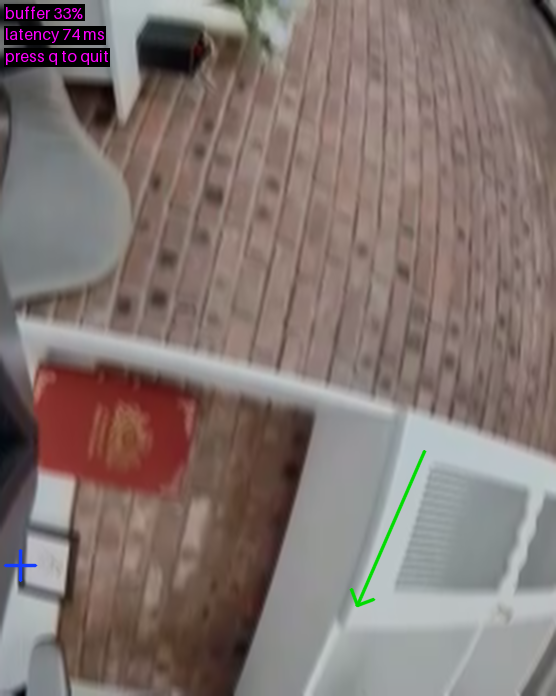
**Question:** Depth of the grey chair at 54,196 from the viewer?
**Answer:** I'd say 0.579 m.

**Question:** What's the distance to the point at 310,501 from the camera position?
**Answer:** That's 0.563 m.

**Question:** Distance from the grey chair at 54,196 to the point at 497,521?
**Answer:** Roughly 0.976 m in a straight line.

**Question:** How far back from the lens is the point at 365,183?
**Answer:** 0.874 m, roughly.

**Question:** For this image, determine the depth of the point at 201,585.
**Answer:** The depth is 0.593 m.

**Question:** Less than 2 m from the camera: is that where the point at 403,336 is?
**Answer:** yes

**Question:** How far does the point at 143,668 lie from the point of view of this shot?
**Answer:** It's about 0.510 m away.

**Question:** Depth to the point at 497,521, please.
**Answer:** Roughly 0.463 m.

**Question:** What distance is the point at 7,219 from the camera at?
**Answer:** Approximately 0.543 m.

